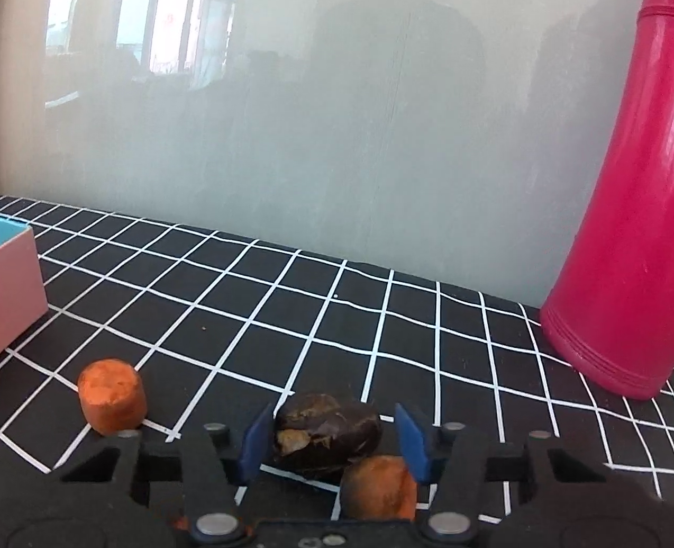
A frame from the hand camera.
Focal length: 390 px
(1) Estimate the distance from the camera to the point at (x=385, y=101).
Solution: roughly 12.0 in
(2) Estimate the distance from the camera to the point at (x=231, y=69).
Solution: roughly 12.3 in
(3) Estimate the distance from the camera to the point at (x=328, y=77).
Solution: roughly 11.9 in
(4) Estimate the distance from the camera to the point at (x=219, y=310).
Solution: roughly 9.4 in
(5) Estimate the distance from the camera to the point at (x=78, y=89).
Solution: roughly 13.4 in
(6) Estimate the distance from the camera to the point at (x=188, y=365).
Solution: roughly 7.6 in
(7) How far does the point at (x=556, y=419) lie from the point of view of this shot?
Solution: roughly 7.8 in
